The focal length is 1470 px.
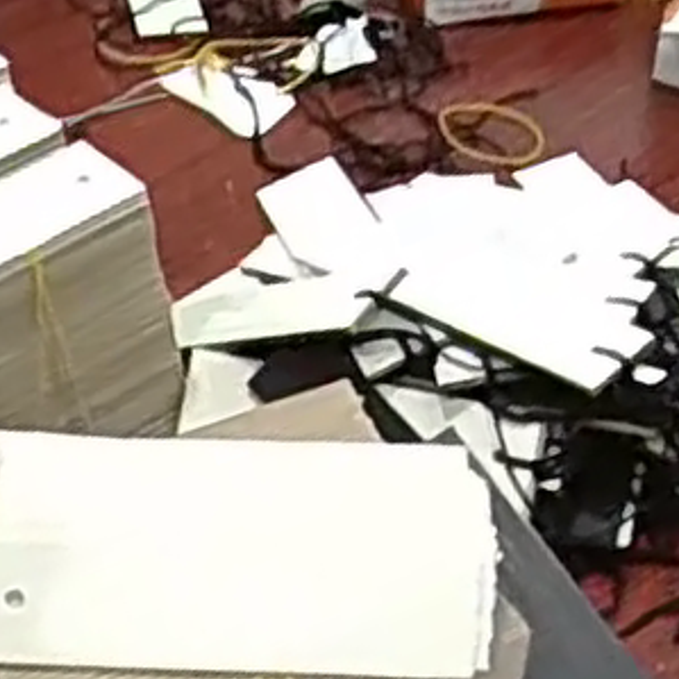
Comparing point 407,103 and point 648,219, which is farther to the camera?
point 407,103

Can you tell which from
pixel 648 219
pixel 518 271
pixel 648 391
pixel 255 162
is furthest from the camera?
pixel 255 162

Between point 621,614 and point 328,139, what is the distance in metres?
0.284

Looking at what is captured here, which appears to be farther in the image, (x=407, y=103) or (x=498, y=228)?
(x=407, y=103)

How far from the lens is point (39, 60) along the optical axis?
28.23 inches

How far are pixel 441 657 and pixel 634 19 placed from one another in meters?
0.484

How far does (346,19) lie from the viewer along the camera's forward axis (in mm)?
719

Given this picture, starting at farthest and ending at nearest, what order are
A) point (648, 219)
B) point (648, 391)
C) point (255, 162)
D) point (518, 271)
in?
1. point (255, 162)
2. point (648, 219)
3. point (518, 271)
4. point (648, 391)

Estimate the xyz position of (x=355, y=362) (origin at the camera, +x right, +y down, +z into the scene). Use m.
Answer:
(0.005, 0.007, 0.479)

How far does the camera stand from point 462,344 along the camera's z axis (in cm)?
46.7

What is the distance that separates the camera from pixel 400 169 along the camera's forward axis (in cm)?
66.0

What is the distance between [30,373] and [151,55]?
0.293m

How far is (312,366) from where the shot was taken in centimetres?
48.2

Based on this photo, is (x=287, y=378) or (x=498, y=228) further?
(x=498, y=228)

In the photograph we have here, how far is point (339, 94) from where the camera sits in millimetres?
690

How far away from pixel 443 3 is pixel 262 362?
0.304 metres

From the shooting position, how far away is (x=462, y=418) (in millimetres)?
469

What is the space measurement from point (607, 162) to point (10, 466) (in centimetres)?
36.5

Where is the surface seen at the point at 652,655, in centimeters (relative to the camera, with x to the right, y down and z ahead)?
(10.1, 10.2, 46.4)

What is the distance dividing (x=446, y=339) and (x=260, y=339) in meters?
0.067

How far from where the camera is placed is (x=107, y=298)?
1.542ft

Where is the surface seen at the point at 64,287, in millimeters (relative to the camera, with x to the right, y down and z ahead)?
(-82, -16, 452)

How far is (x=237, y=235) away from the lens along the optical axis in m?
0.616
